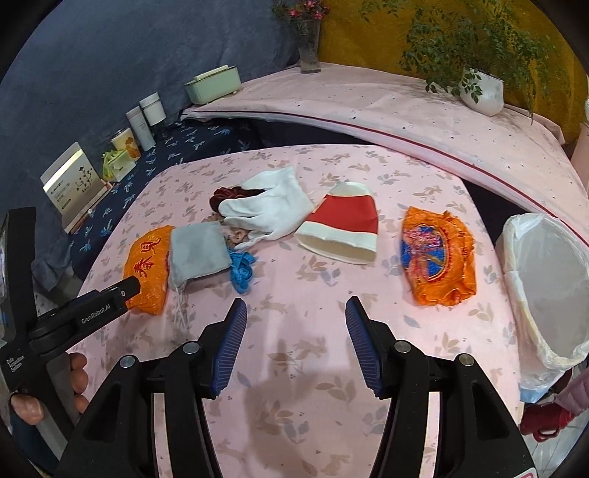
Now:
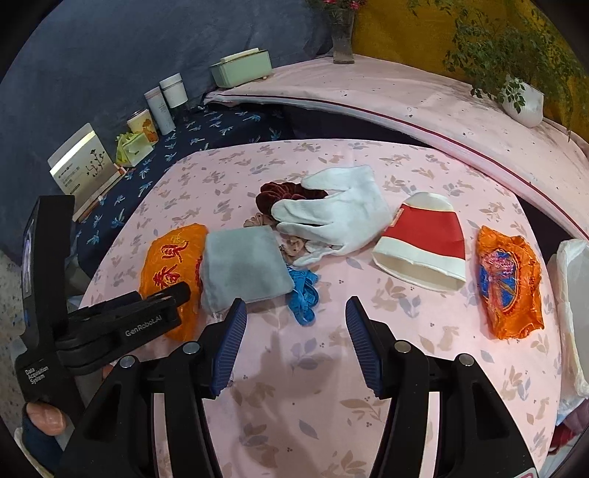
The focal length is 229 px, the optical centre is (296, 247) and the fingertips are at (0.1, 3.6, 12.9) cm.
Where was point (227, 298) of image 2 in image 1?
[183, 274]
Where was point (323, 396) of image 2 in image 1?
[254, 351]
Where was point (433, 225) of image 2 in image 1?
[350, 208]
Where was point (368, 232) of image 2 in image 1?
[293, 219]
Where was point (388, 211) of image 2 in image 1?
[308, 201]
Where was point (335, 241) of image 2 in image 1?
[266, 228]
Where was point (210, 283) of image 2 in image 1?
[173, 265]
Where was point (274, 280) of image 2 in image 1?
[217, 259]
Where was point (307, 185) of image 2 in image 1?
[245, 186]
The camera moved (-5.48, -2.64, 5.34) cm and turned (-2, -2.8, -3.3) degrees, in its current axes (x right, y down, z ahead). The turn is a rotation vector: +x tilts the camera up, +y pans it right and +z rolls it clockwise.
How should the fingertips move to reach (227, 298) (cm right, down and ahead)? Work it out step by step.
In image 1: (183, 274)
Lens distortion: small
With the camera's turn undone = (183, 274) rotated by (2, 2.8, 3.3) degrees = (196, 259)
Parallax in y = 259 − 298 = -39 px
Pixels from centre = 259 − 247 = 12 px
Depth = (focal length × move down − pixels from centre × move ahead) ÷ parallax = (229 × (-2.64) − 12 × 5.34) ÷ (-39) = (-604.56 − 64.08) ÷ (-39) = -668.64 ÷ (-39) = 17.1 cm
Right of the camera ≈ -5.4 cm
Down from the camera ≈ 4.1 cm
Offset = (right, down, depth) − fingertips = (-5.4, 4.1, 17.1) − (0.1, 3.6, 12.9) = (-5.5, 0.5, 4.2) cm
If I closed now, would that point be between the fingertips? no
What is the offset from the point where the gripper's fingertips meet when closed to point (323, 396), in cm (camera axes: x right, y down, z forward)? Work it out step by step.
In image 1: (254, 351)
Lens distortion: too large to triangulate
Depth ≈ 14.7 cm
Right of the camera ≈ 2.1 cm
Down from the camera ≈ 11.4 cm
Offset = (right, down, depth) − fingertips = (2.1, 11.4, 14.7) − (0.1, 3.6, 12.9) = (2.0, 7.8, 1.8) cm
If I closed now, would that point be between the fingertips? no
